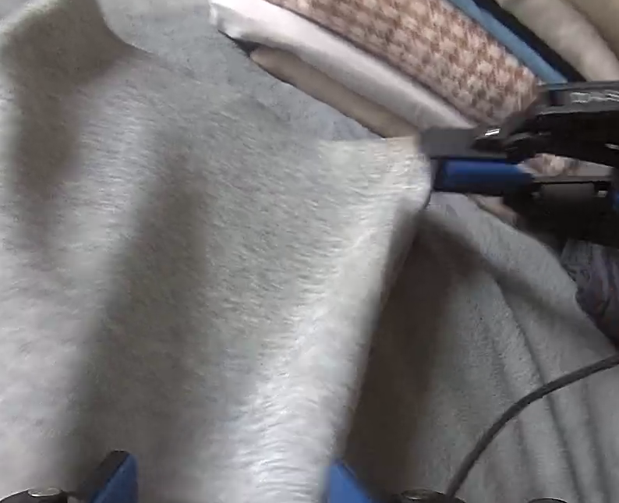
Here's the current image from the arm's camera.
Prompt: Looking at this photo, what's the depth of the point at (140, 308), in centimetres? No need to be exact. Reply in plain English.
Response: Approximately 18 cm.

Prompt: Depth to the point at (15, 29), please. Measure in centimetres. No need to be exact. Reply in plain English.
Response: It's about 25 cm away.

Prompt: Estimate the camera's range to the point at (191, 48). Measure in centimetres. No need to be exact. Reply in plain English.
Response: Around 35 cm.

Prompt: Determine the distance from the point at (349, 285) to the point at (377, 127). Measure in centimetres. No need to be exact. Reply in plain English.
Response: 21 cm or so.

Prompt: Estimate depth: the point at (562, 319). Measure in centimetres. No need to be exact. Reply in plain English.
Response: Estimated at 34 cm.

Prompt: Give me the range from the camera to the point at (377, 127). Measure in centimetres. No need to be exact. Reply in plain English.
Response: The point at (377, 127) sits about 40 cm away.

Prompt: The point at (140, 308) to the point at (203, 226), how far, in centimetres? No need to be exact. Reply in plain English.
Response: That's roughly 5 cm.

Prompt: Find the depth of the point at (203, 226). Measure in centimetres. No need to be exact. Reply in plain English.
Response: I'd estimate 23 cm.

